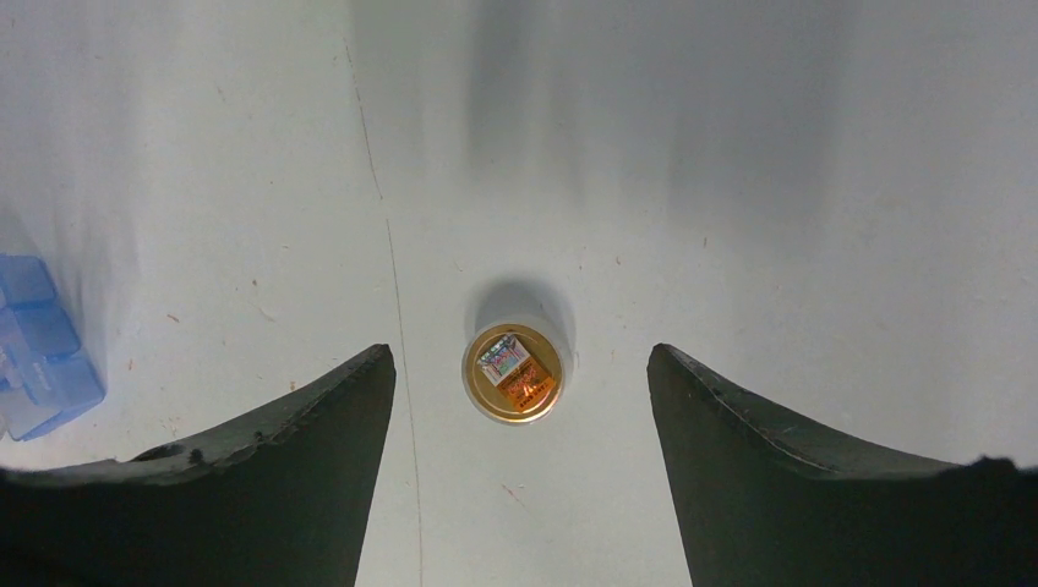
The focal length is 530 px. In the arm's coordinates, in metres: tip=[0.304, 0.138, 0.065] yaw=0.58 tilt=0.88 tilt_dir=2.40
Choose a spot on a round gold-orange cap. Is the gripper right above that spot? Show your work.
Round gold-orange cap: pixel (514, 373)
Going straight down, the gripper lands at: (561, 335)
Gap right in the picture ≈ -0.014 m
Gap up in the picture ≈ -0.012 m
Picture right, in the arm's axes = (cos(yaw), sin(yaw)) = (cos(0.58), sin(0.58)) = (0.836, 0.548)
Picture up, in the arm's axes = (-sin(yaw), cos(yaw)) = (-0.548, 0.836)
Move = gap right * picture right + gap up * picture up = -0.014 * (0.836, 0.548) + (-0.012) * (-0.548, 0.836) = (-0.005, -0.018) m
Target = tip + move = (0.304, 0.138) + (-0.005, -0.018) = (0.299, 0.120) m
Distance to move = sqrt((-0.005)^2 + (-0.018)^2) = 0.019 m
Lined up (within 0.02 m)? 0.019 < 0.02, so yes
